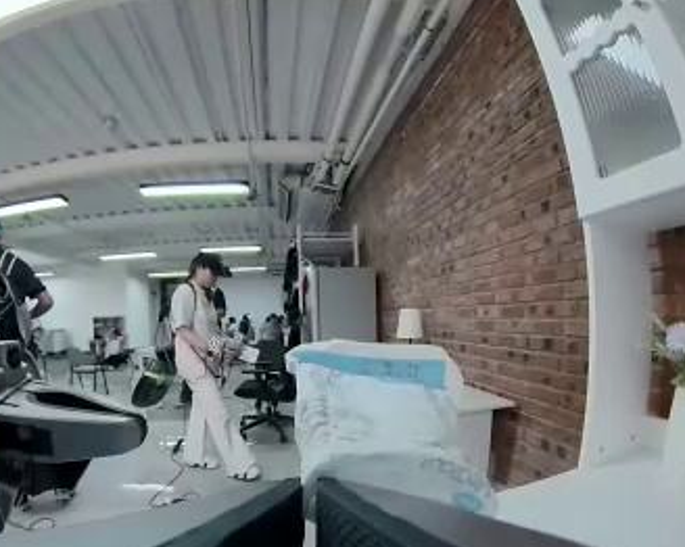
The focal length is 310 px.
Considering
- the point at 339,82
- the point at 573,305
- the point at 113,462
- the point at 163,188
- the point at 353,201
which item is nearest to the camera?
the point at 573,305

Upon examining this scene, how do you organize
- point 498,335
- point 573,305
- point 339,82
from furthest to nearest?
point 339,82 → point 498,335 → point 573,305

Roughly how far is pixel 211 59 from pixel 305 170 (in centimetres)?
187.4

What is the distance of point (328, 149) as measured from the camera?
8.804ft

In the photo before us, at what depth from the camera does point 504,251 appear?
4.129 feet

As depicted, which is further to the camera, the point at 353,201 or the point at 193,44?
the point at 353,201

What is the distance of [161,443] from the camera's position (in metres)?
2.245

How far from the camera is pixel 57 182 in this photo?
2717 mm

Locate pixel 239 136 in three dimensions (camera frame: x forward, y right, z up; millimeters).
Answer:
(3065, -1023, 1426)

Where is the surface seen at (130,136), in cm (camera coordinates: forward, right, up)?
(270.2, -206.6, 145.0)

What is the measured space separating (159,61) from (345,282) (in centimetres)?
224.4

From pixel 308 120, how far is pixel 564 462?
3110 mm

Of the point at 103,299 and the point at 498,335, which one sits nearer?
the point at 498,335

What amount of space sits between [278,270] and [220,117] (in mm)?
2418

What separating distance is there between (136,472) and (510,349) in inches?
97.64

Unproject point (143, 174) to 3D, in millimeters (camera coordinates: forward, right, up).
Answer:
(3352, -2350, 1271)

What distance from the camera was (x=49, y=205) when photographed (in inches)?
112.53

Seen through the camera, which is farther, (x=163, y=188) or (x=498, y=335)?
(x=163, y=188)

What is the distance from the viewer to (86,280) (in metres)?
4.152

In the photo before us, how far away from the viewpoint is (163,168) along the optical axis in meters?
2.954

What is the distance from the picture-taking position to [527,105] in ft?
3.570

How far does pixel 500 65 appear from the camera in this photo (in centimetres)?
121.3

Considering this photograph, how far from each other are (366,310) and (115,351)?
13.085 feet
